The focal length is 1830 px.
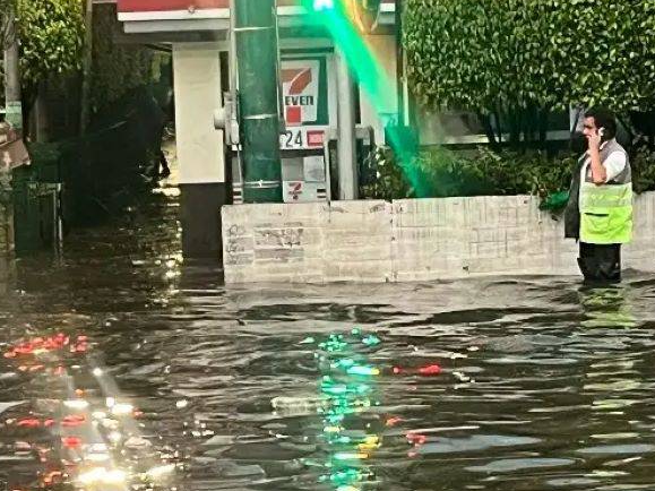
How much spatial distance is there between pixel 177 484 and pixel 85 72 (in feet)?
68.0

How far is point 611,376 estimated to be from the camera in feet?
34.6

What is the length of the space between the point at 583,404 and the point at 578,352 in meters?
1.77

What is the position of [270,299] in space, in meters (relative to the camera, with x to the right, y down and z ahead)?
(-0.45, 0.43, 14.87)

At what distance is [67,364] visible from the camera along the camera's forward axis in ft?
39.2

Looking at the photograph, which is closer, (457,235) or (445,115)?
(457,235)

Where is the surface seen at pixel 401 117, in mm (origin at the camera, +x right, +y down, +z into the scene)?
(830, -1451, 20713)

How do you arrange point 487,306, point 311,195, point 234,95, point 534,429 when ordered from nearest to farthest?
point 534,429
point 487,306
point 234,95
point 311,195

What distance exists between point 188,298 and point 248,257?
0.77 meters

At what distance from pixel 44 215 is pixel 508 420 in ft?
37.7

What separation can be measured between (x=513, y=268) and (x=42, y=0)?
27.9 ft

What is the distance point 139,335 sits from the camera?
13159mm

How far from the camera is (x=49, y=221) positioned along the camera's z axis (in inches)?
796

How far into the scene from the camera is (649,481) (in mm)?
7855

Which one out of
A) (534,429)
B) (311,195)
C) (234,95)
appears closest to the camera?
(534,429)

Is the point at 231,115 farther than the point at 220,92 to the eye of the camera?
No

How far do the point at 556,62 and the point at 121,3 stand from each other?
262 inches

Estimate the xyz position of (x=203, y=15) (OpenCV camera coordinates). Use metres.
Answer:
(-1.45, -2.69, 21.58)

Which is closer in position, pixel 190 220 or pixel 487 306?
pixel 487 306

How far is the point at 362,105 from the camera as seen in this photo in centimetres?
2235

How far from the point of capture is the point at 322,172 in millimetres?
19629

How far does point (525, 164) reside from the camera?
1650 centimetres

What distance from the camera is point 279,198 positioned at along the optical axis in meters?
16.3
